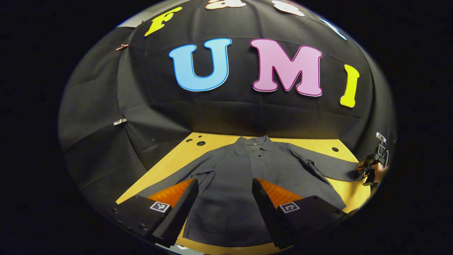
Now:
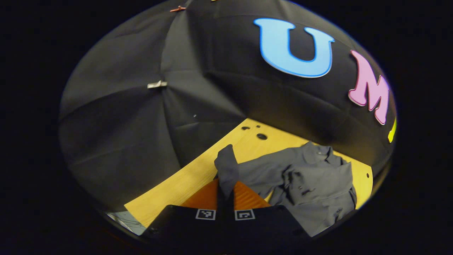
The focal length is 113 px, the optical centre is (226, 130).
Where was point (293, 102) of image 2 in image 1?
[213, 110]
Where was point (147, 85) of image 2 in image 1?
[113, 123]
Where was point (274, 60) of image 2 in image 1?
[186, 85]
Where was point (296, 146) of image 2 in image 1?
[230, 143]
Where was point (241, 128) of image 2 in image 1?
[185, 141]
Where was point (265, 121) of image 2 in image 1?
[205, 131]
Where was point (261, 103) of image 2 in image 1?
[193, 118]
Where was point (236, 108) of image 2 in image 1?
[181, 126]
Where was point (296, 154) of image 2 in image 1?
[226, 150]
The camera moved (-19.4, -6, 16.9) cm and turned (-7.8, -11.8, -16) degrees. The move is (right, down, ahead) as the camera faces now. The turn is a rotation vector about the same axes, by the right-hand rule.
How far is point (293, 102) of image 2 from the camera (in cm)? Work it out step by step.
Same point in image 1: (213, 110)
Lens distortion: too large to triangulate
Depth by eye ≈ 41.3 cm
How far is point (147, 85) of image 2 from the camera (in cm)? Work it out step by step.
Same point in image 1: (113, 123)
Lens distortion: too large to triangulate
Depth by eye ≈ 41.1 cm
